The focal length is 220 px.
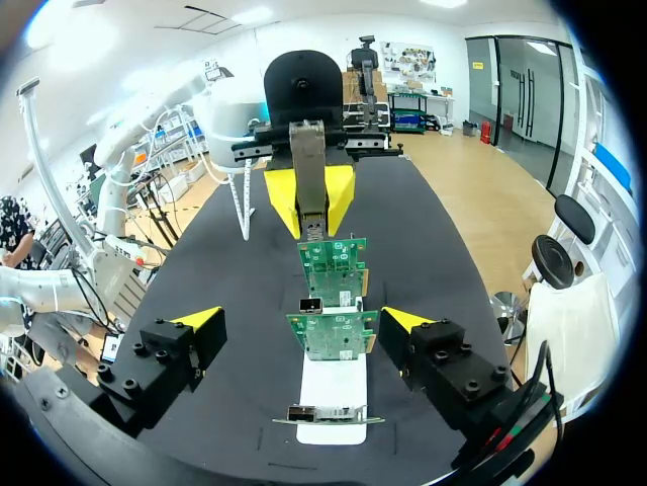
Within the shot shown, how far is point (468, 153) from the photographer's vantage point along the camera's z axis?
2.359 metres

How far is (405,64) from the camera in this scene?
2.518 m

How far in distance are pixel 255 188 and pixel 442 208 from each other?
528mm

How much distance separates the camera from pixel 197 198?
2.485m

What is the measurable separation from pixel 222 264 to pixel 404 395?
39.0 centimetres

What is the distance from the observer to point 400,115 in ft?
9.636

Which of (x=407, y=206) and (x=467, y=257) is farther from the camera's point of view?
(x=407, y=206)

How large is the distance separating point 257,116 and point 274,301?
292 millimetres

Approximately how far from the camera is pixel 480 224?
1352 mm

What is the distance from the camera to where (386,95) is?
100.77 inches

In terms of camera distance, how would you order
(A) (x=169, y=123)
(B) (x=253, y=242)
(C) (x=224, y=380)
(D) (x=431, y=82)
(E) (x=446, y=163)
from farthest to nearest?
(A) (x=169, y=123)
(D) (x=431, y=82)
(E) (x=446, y=163)
(B) (x=253, y=242)
(C) (x=224, y=380)

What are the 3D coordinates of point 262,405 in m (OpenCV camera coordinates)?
(-0.060, 0.211, 0.200)

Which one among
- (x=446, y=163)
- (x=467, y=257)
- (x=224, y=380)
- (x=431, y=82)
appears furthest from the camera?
(x=431, y=82)

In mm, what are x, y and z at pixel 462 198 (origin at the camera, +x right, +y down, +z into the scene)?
(1435, -353, 1623)

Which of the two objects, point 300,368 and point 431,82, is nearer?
point 300,368

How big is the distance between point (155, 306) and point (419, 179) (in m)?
0.728

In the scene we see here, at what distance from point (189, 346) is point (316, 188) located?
8.7 centimetres

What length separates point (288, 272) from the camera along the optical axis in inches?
14.51

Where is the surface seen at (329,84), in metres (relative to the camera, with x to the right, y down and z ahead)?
(0.016, -0.128, 0.146)

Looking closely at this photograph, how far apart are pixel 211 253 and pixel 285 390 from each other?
1.085 feet

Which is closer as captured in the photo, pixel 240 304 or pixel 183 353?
pixel 183 353

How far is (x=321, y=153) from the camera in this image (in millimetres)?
85

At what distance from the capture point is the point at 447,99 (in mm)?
2760
